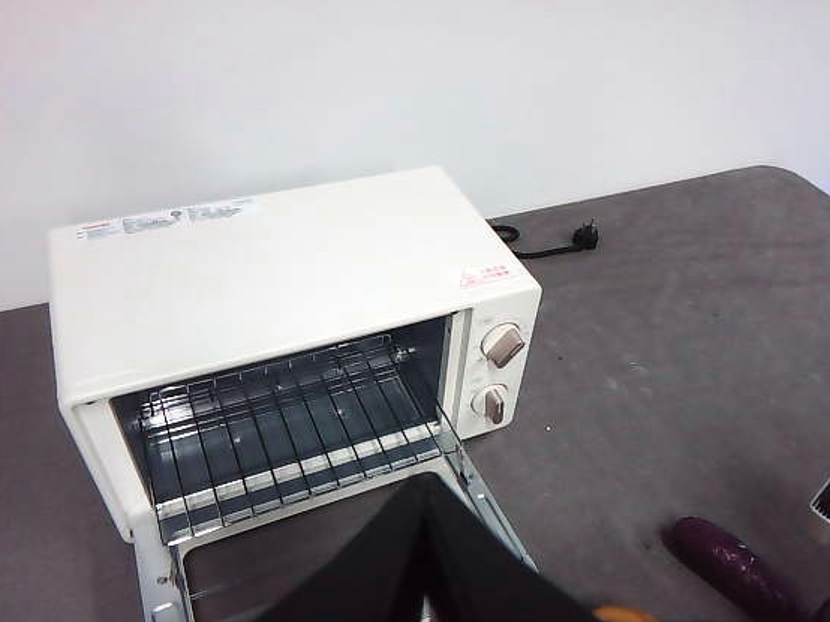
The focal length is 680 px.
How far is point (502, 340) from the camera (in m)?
0.565
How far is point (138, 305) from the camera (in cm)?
50.1
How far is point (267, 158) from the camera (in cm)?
80.2
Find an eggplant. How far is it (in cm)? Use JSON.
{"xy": [709, 550], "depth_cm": 59.2}
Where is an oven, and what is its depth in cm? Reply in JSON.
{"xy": [273, 355], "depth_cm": 47.8}
